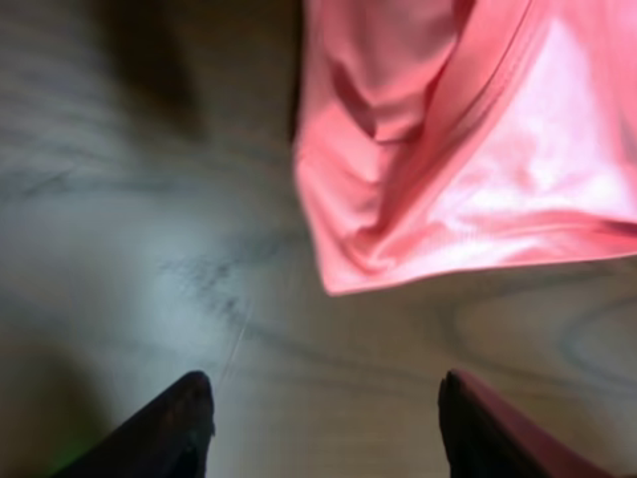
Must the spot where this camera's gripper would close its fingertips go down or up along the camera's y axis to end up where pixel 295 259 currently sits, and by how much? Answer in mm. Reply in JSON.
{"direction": "up", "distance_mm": 26}

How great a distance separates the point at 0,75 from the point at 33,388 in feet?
0.36

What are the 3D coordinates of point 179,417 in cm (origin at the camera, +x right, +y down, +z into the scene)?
(-2.4, 3.1, 7.5)

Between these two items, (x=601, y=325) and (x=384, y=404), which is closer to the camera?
(x=384, y=404)

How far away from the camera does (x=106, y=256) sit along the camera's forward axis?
14.2cm

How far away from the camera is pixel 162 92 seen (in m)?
0.12

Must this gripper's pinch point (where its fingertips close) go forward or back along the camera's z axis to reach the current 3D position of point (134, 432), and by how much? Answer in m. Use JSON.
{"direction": "back", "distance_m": 0.030}

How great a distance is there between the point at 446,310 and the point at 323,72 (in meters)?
0.13

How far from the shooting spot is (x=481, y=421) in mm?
72

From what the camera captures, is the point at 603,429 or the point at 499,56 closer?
the point at 499,56

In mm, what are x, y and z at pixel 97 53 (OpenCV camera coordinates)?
(-59, -49, 114)

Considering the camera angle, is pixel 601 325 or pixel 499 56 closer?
pixel 499 56

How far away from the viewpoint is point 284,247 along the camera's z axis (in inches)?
6.34

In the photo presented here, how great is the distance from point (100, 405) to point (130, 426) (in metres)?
0.12

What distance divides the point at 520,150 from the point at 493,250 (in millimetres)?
47

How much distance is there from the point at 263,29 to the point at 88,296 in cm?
10.4

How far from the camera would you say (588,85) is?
163mm

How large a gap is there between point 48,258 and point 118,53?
6.7cm

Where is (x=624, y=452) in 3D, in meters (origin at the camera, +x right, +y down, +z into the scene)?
(0.260, 0.181, 0.357)

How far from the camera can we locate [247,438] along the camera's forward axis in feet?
0.67

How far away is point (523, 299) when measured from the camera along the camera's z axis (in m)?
0.22

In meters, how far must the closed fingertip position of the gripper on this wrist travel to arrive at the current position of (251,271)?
0.07

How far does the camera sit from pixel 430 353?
0.713 feet

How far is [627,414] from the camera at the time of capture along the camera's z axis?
0.33 metres

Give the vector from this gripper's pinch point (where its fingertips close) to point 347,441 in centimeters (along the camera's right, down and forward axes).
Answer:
(1.4, 7.5, 13.5)

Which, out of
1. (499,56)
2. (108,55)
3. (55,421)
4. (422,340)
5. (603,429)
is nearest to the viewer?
(108,55)

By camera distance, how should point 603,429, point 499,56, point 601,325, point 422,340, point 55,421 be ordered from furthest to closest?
1. point 603,429
2. point 601,325
3. point 422,340
4. point 55,421
5. point 499,56
